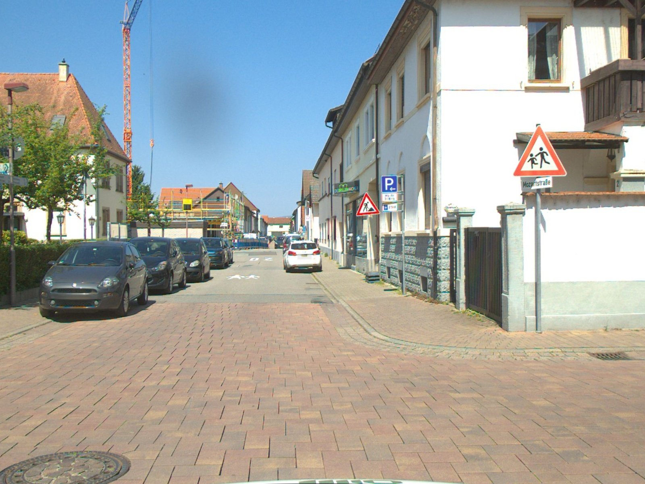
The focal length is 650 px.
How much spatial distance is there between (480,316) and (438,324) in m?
1.05

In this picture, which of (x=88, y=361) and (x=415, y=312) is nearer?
(x=88, y=361)

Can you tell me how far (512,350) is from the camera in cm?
883

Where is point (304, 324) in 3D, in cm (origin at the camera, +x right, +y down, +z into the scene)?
(-33, 147, 1217)

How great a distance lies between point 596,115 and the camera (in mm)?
14001

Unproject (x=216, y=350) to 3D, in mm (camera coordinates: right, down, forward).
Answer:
(-1468, 1424, 8974)

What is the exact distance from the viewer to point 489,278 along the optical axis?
38.1 ft

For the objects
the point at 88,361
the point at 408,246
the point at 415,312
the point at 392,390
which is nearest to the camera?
the point at 392,390

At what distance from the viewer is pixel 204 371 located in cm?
753

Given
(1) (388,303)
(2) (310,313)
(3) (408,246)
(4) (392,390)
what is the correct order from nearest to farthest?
(4) (392,390)
(2) (310,313)
(1) (388,303)
(3) (408,246)

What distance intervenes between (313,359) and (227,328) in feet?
11.4

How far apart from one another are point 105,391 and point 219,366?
1.61 meters

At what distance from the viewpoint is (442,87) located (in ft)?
46.7

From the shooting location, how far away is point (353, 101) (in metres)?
28.1

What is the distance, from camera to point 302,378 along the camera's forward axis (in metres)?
7.14

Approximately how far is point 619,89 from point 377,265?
37.3 ft

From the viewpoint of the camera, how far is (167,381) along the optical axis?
22.4ft

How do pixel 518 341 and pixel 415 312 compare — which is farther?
pixel 415 312

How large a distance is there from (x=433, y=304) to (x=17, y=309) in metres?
9.18

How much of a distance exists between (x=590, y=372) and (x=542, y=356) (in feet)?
4.24

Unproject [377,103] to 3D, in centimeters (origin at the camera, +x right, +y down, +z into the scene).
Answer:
(198, -470, 2312)

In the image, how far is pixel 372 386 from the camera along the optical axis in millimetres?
6597

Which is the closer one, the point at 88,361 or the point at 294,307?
the point at 88,361
